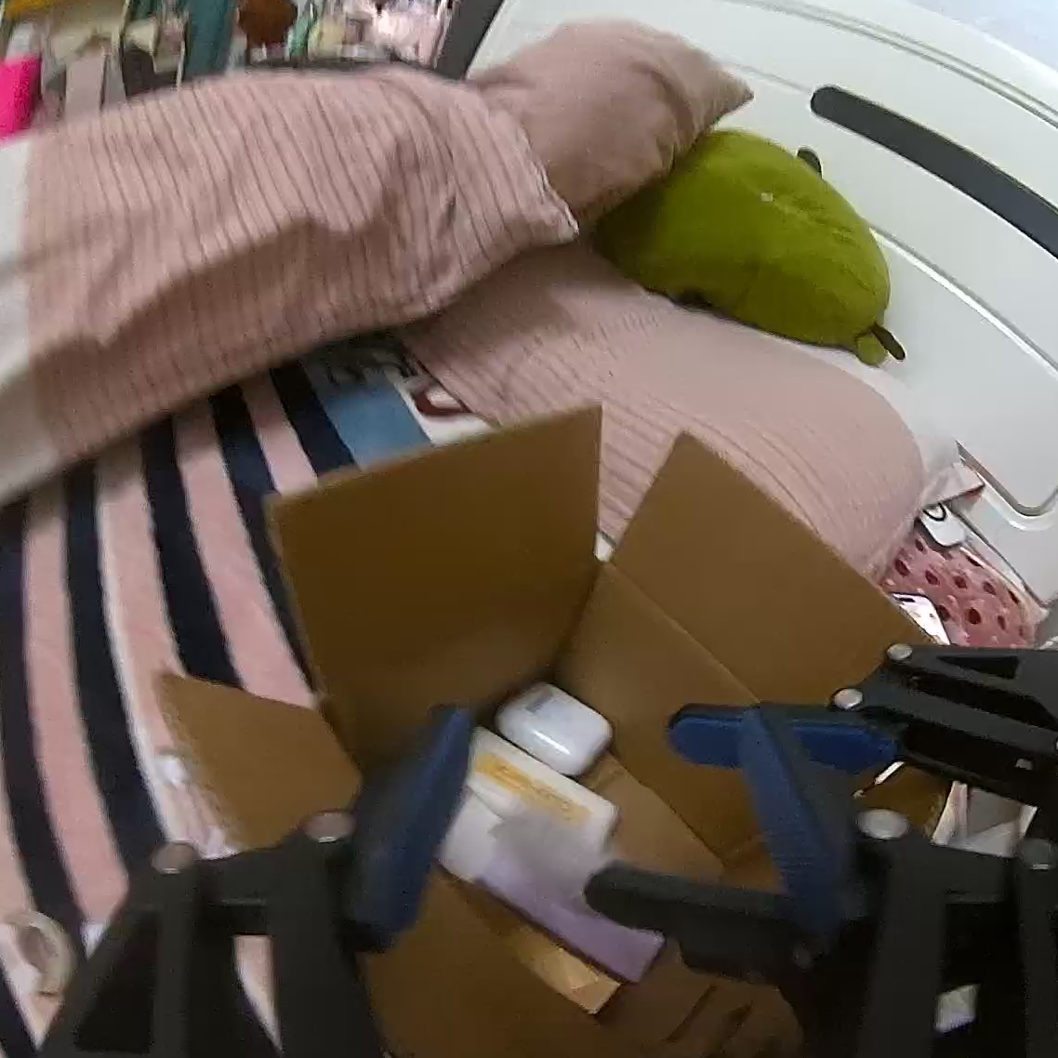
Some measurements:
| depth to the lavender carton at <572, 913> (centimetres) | 20.4 |
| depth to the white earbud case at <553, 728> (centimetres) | 27.2 |
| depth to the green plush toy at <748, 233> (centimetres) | 48.2 |
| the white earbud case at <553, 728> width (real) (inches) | 2.0 |
